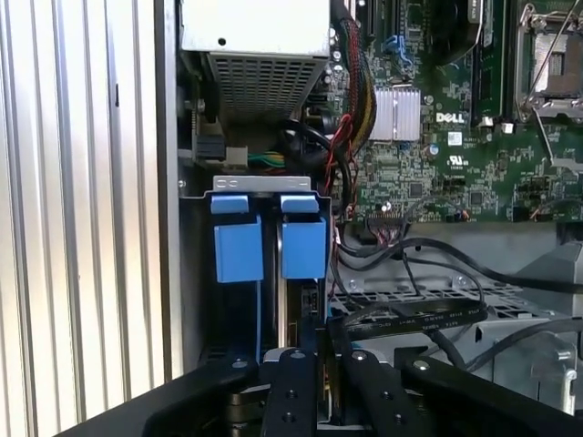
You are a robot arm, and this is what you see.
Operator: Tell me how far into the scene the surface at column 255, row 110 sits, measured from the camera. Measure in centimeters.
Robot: About 24.7 centimeters
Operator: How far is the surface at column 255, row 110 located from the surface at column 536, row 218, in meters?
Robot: About 0.278 meters
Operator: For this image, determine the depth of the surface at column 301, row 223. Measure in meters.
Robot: About 0.166 meters
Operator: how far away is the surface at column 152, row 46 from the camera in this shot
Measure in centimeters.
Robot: About 29.9 centimeters
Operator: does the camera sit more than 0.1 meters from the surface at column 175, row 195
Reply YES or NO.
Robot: YES
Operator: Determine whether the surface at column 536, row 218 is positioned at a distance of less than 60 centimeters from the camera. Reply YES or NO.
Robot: YES
